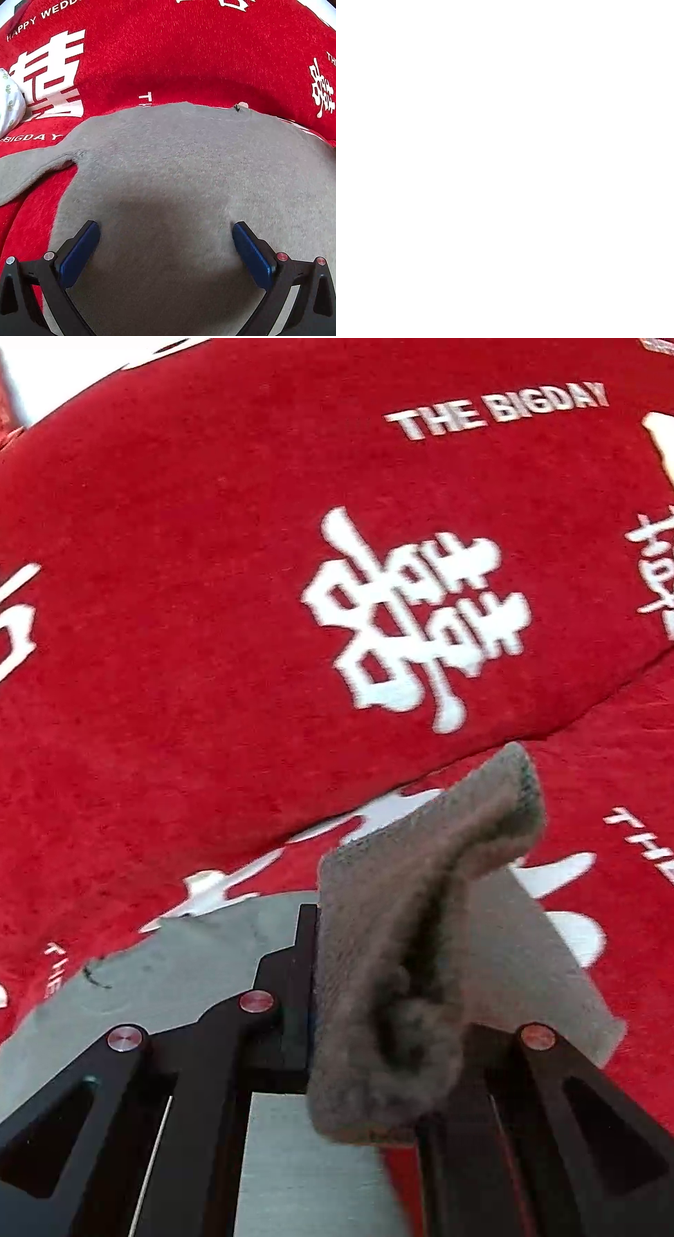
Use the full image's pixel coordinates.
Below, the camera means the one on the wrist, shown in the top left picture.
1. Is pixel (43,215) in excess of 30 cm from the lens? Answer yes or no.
No.
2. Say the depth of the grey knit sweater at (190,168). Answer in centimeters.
15.4 cm.
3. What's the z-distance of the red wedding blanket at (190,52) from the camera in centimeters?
28.1 cm.
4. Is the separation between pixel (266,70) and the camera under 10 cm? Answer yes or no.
No.
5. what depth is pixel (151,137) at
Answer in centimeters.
20.0 cm.
